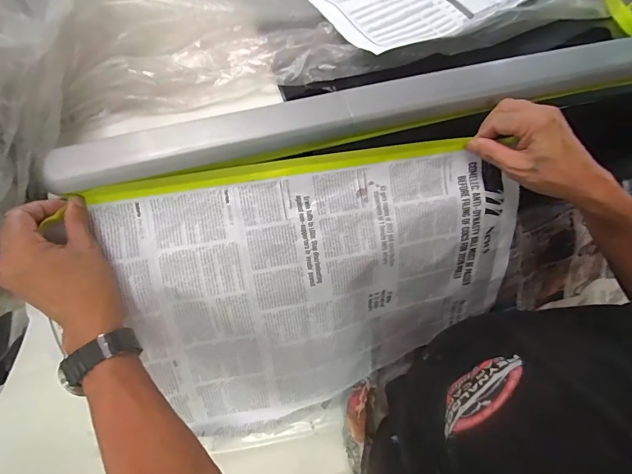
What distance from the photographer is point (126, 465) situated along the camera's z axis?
0.29 m

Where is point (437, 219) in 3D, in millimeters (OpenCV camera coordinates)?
(149, -21, 444)

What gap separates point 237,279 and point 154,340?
12.1 centimetres

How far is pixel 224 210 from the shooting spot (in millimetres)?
413

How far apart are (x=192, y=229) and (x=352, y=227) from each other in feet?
0.59

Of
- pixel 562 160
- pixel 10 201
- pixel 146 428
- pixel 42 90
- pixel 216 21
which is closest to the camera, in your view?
pixel 146 428

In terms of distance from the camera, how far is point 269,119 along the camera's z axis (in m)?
0.41

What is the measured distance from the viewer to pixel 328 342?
1.527ft

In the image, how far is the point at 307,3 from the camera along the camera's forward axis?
0.54 meters

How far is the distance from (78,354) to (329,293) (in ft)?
0.84

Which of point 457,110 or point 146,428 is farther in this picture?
point 457,110

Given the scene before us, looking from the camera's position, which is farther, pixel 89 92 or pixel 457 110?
pixel 89 92

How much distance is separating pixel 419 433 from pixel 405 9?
549 millimetres

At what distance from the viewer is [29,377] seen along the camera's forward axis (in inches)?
22.10

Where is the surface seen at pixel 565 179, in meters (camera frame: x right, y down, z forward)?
(0.249, -0.057, 0.360)

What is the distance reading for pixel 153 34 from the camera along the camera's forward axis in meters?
0.52

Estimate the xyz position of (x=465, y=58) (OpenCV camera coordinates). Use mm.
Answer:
(218, -259, 533)

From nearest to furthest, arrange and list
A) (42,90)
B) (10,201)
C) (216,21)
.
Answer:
1. (10,201)
2. (42,90)
3. (216,21)

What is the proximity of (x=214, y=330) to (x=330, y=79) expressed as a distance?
361 millimetres

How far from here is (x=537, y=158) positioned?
0.37 metres

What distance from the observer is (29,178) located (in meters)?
0.43

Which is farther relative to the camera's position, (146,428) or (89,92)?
(89,92)

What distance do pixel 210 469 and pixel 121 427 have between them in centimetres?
8.5
